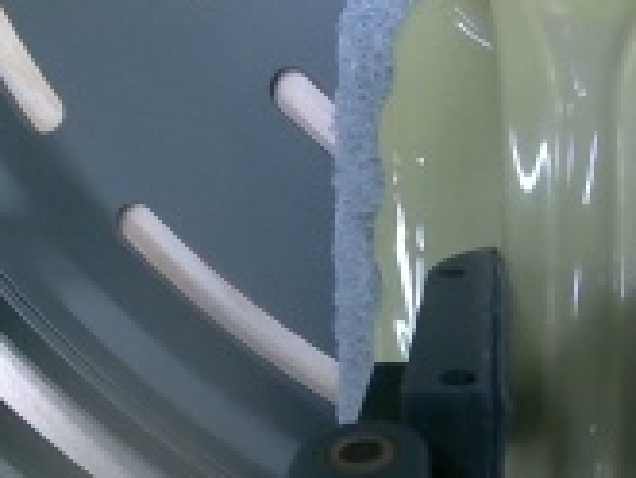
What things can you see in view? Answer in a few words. Dark slotted surface, olive-green item with blue-grey edge, black gripper parts
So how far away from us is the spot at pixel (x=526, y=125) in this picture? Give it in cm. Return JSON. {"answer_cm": 9.3}
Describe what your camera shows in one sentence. A glossy olive-green item with a rough blue-grey edge is seen close up beside black gripper parts, with a dark, curved, slotted surface behind it.
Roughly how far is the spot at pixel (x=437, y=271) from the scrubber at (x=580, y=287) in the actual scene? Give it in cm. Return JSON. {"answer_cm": 1.6}
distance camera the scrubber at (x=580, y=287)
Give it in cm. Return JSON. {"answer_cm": 9.0}
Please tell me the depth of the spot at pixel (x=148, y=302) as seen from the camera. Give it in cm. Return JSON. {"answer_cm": 17.6}
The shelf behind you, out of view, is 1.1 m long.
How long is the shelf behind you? The shelf behind me is 1.1 m long.
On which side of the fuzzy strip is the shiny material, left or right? Right
